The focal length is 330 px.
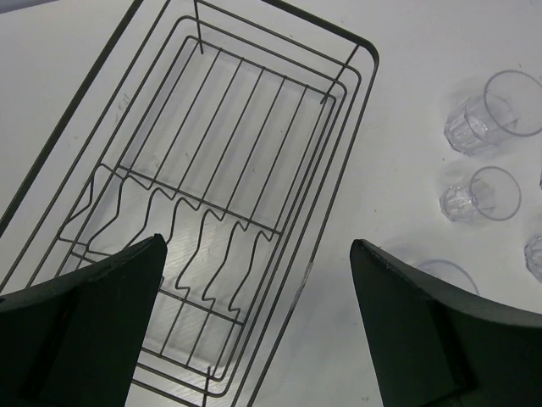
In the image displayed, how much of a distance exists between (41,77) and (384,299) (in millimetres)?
487

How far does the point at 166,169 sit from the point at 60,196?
126 mm

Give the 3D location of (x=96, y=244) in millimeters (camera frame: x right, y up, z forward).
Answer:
(-202, -45, 382)

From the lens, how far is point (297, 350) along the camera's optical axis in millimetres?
386

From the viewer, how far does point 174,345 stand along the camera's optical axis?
36.9 centimetres

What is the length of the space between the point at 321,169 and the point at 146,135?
0.224 m

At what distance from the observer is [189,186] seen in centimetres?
40.6

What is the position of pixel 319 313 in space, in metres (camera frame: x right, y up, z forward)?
(0.060, -0.129, 0.397)

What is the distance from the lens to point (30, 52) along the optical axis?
420 millimetres

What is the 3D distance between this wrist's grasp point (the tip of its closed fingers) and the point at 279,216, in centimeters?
25.9

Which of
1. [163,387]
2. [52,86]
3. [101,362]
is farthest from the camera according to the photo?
[52,86]

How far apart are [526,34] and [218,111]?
1.611ft

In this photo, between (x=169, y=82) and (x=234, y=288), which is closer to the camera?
(x=234, y=288)

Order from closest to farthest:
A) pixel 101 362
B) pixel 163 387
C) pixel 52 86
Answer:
pixel 101 362, pixel 163 387, pixel 52 86

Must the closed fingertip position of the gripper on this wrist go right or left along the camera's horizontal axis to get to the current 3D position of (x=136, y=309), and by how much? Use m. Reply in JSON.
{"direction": "left", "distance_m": 0.042}

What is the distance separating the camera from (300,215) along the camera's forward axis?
0.416 meters

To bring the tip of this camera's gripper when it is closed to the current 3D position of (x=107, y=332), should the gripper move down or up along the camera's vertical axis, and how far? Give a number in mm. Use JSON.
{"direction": "down", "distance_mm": 21}

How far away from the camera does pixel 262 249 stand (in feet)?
1.320

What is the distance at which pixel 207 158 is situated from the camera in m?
0.415

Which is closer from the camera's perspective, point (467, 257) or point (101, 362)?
point (101, 362)

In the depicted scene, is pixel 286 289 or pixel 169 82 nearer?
pixel 286 289

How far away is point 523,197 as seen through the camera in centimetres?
45.4

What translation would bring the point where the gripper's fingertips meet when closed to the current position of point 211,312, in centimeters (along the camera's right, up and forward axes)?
(-6.1, -10.4, 23.0)

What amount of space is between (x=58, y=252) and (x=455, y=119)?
1.721ft

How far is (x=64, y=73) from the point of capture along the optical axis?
41.8 centimetres

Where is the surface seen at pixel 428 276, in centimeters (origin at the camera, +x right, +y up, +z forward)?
(4.9, -2.2, 10.1)

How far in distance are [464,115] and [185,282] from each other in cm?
40.4
